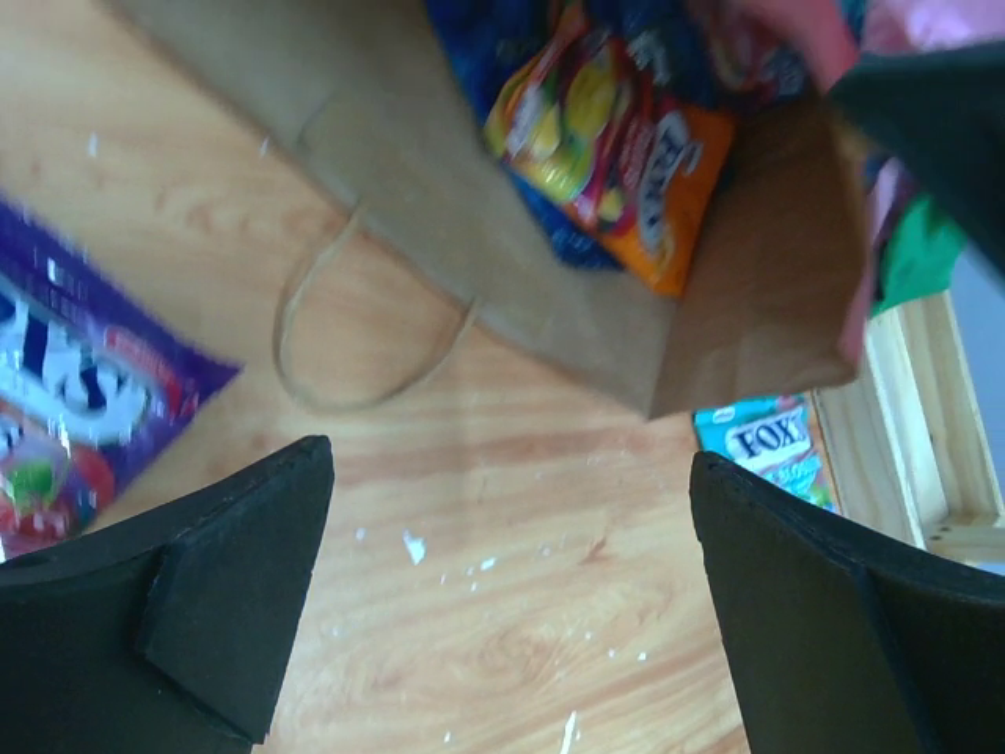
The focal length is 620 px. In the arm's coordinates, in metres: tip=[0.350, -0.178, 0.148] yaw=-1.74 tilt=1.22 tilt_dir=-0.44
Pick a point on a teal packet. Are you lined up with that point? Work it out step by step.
Teal packet: pixel (762, 432)
Where the gripper would land, going straight down: (313, 491)
Gap right in the picture ≈ 0.315 m
Gap up in the picture ≈ 0.065 m
Picture right, in the arm's axes = (cos(yaw), sin(yaw)) = (cos(-1.74), sin(-1.74)) = (-0.168, -0.986)
Picture up, in the arm's axes = (-sin(yaw), cos(yaw)) = (0.986, -0.168)
Move = gap right × picture right + gap up × picture up = 0.315 × (-0.168, -0.986) + 0.065 × (0.986, -0.168) = (0.011, -0.322) m
New position = tip + move = (0.350, -0.178) + (0.011, -0.322) = (0.361, -0.500) m
Distance to move = √(0.011² + (-0.322)²) = 0.322 m
Lined up (within 0.02 m)? 0.322 ≥ 0.02, so no
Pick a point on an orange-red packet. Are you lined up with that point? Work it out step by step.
Orange-red packet: pixel (630, 157)
Where the gripper would land, going straight down: (313, 491)
Gap right in the picture ≈ 0.150 m
Gap up in the picture ≈ 0.203 m
Picture right, in the arm's axes = (cos(yaw), sin(yaw)) = (cos(-1.74), sin(-1.74)) = (-0.168, -0.986)
Picture up, in the arm's axes = (-sin(yaw), cos(yaw)) = (0.986, -0.168)
Move = gap right × picture right + gap up × picture up = 0.150 × (-0.168, -0.986) + 0.203 × (0.986, -0.168) = (0.175, -0.182) m
New position = tip + move = (0.350, -0.178) + (0.175, -0.182) = (0.525, -0.360) m
Distance to move = √(0.175² + (-0.182)²) = 0.252 m
Lined up (within 0.02 m)? 0.252 ≥ 0.02, so no
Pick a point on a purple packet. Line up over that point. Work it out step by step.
Purple packet: pixel (99, 385)
Where the gripper would land, going straight down: (313, 491)
Gap right in the picture ≈ -0.084 m
Gap up in the picture ≈ 0.026 m
Picture right, in the arm's axes = (cos(yaw), sin(yaw)) = (cos(-1.74), sin(-1.74)) = (-0.168, -0.986)
Picture up, in the arm's axes = (-sin(yaw), cos(yaw)) = (0.986, -0.168)
Move = gap right × picture right + gap up × picture up = -0.084 × (-0.168, -0.986) + 0.026 × (0.986, -0.168) = (0.040, 0.078) m
New position = tip + move = (0.350, -0.178) + (0.040, 0.078) = (0.390, -0.100) m
Distance to move = √(0.040² + 0.078²) = 0.088 m
Already lined up (within 0.02 m)? 0.088 ≥ 0.02, so no
